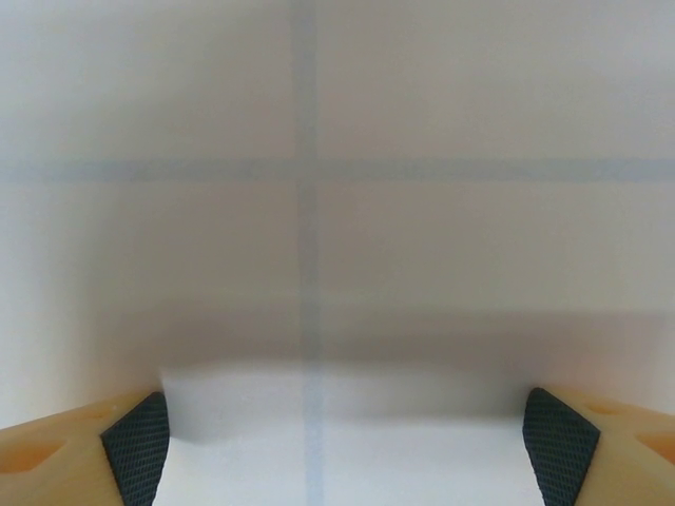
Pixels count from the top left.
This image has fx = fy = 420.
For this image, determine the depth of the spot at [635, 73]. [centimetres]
approx. 7.2 cm
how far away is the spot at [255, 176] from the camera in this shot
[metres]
approx. 0.079 m
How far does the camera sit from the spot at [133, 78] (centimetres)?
approx. 7.4 cm
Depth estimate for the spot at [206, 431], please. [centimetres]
approx. 9.6 cm
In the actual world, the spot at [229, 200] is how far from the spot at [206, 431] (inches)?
approx. 2.1 in
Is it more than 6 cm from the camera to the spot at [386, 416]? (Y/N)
Y
